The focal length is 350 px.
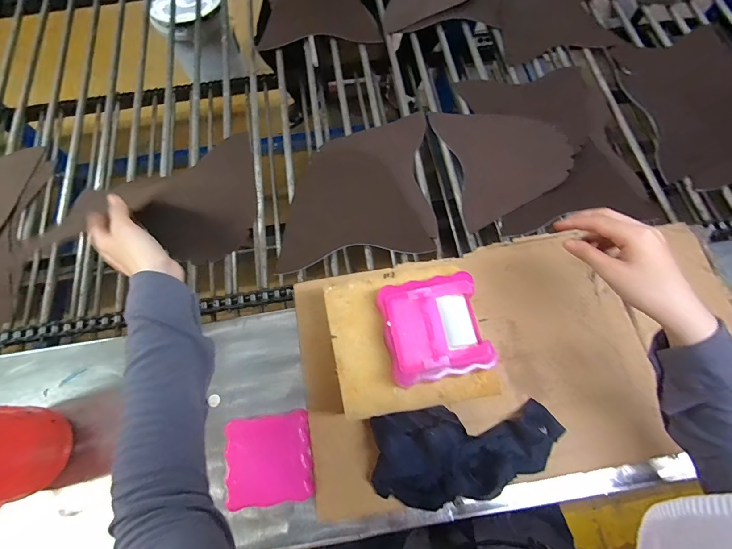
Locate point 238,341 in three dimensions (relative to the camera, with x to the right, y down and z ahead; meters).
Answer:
(-0.186, 0.098, 0.514)

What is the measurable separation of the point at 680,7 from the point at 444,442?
1.00 m

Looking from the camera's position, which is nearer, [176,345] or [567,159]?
[176,345]

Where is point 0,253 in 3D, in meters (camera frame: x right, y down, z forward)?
(-0.600, -0.035, 0.577)

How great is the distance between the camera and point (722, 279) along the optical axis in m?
0.52

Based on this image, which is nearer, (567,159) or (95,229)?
(95,229)

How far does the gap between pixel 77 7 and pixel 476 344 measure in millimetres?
1081

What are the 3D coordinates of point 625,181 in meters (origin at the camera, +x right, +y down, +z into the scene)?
(0.442, -0.158, 0.598)

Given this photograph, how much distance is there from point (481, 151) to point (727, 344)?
18.20 inches

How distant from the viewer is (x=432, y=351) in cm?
36.3

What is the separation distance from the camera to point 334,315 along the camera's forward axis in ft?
1.36

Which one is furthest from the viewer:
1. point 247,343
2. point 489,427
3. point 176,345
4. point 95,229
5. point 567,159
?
point 567,159

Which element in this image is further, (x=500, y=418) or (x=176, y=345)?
(x=500, y=418)

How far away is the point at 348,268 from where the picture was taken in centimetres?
87.2

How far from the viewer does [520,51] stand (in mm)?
748

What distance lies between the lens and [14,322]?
1.792 feet

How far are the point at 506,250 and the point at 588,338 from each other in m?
0.17

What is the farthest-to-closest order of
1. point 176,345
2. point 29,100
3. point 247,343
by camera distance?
point 29,100 > point 247,343 > point 176,345

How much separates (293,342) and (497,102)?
57.2 cm

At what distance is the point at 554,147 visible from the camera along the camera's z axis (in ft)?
1.98

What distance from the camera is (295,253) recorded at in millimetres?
804

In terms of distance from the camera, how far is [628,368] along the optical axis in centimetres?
47.2

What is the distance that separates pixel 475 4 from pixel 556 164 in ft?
1.41
